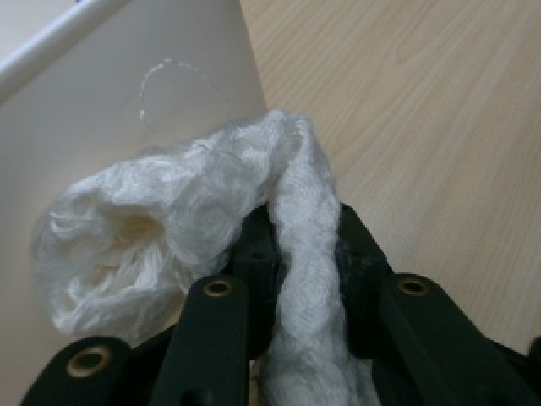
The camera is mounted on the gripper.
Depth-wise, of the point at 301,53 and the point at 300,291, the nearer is the point at 300,291.
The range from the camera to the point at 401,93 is 239 mm.
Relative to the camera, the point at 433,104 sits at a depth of 228 mm.
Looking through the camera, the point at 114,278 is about 93 mm away.
